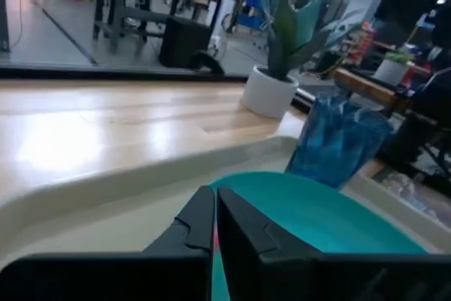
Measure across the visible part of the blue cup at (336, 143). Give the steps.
Actual span ≈ 7.8 cm
Edges: (302, 129), (370, 158)
Apparent span = √((370 - 302)² + (158 - 129)²) = 74 px
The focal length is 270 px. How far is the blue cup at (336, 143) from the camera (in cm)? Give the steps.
Distance = focal length · actual span / apparent span = 270 · 7.8 / 74 = 28.5 cm
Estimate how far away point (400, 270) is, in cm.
3.5
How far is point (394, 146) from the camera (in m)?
0.516
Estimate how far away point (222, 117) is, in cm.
48.0
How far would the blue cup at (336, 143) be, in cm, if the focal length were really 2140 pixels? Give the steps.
Distance = focal length · actual span / apparent span = 2140 · 7.8 / 74 = 225.6 cm
